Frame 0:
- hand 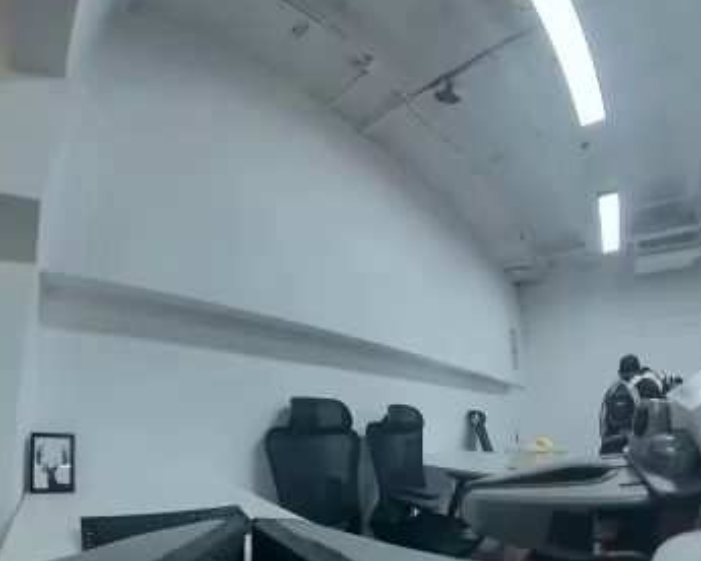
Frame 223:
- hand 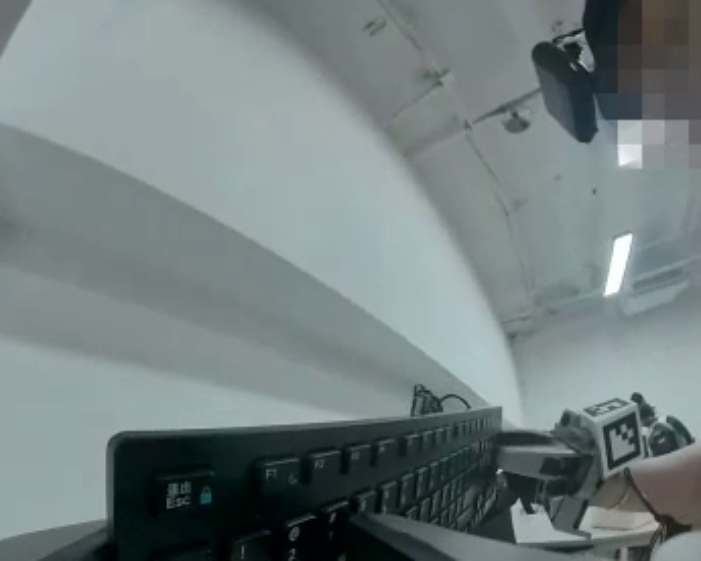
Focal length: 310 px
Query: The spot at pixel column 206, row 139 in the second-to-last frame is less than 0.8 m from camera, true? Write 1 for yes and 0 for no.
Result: 0
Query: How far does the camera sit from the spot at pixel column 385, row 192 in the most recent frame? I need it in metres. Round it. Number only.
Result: 1.1
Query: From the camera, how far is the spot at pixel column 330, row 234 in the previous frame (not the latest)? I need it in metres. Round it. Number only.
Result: 1.7
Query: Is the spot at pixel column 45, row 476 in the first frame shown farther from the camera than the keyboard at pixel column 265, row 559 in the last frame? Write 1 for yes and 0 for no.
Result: 1
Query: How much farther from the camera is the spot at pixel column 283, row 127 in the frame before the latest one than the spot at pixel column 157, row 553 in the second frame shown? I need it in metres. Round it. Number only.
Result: 1.7
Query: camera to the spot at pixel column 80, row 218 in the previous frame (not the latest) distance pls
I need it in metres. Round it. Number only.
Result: 0.8
